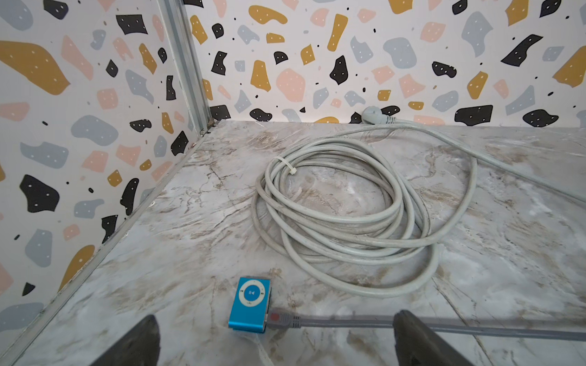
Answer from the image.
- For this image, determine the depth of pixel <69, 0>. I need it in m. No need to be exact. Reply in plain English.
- The distance from the camera to pixel <69, 0> is 0.26 meters.
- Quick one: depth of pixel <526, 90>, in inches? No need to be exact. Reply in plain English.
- Measured from the camera, pixel <526, 90> is 16 inches away.
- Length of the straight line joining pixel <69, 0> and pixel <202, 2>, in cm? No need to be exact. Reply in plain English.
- Pixel <202, 2> lies at a distance from pixel <69, 0> of about 18 centimeters.
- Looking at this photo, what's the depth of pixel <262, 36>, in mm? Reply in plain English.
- The distance from the camera to pixel <262, 36> is 402 millimeters.
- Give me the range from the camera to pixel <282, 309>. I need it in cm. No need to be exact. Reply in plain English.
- In this image, the depth of pixel <282, 309> is roughly 20 centimeters.
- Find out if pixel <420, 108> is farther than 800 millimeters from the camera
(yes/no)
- no
